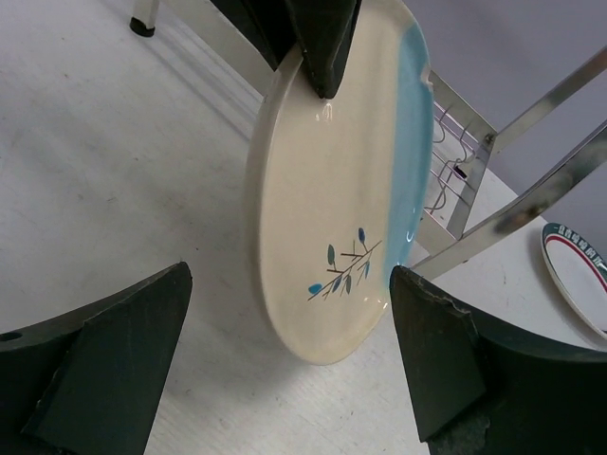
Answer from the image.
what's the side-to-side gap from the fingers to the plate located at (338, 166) From here, 0.023 meters right.
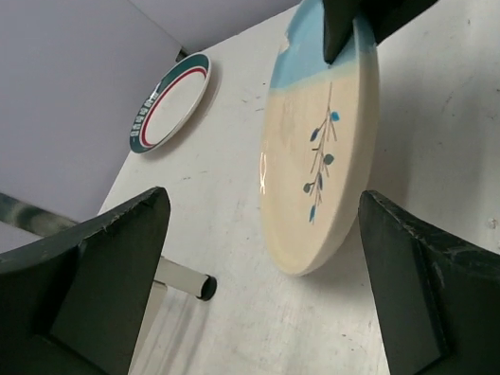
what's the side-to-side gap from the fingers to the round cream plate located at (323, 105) From here, 0.036 meters right.
